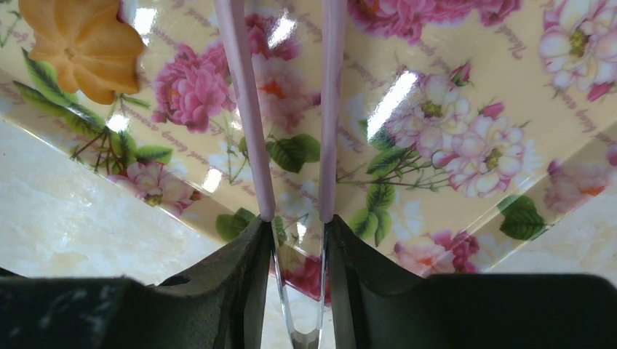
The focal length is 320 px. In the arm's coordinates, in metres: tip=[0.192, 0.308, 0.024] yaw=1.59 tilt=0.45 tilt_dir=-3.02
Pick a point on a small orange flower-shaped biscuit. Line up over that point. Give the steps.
Small orange flower-shaped biscuit: at (91, 45)
Where the gripper would land: (301, 211)
Error right in the image ≈ -0.076 m
Error up in the image ≈ 0.075 m
Image right, in the arm's axes = (cos(yaw), sin(yaw)) = (cos(1.59), sin(1.59)) = (-0.019, 1.000)
Image up, in the arm's axes = (-sin(yaw), cos(yaw)) = (-1.000, -0.019)
Move = error right × image right + error up × image up = -0.076 × (-0.019, 1.000) + 0.075 × (-1.000, -0.019) = (-0.074, -0.077) m
New position = tip + move = (0.192, 0.308) + (-0.074, -0.077) = (0.118, 0.231) m
Length of the move = √((-0.074)² + (-0.077)²) = 0.107 m
Already lined up (within 0.02 m)? 0.107 ≥ 0.02, so no
